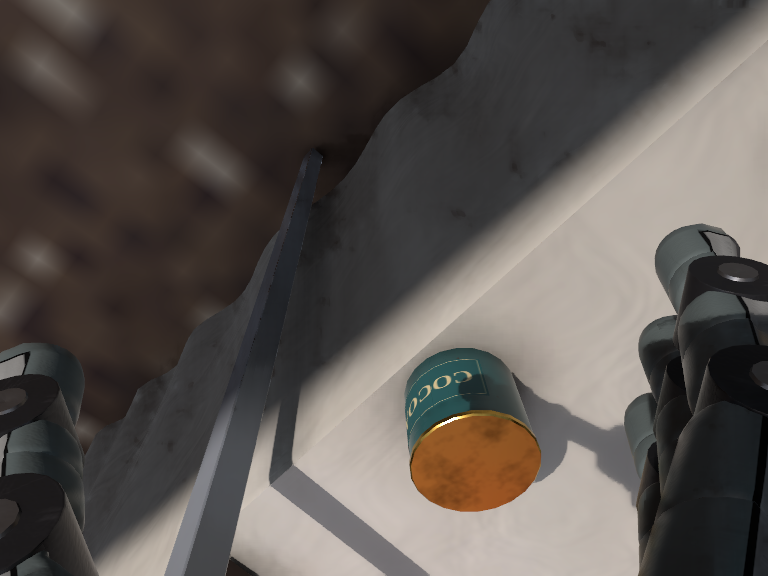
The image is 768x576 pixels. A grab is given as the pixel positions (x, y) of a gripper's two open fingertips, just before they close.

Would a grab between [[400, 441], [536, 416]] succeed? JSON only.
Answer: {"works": true}

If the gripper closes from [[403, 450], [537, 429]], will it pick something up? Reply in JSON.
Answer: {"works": true}

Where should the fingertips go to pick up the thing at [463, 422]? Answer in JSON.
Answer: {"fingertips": [[401, 445], [536, 418]]}

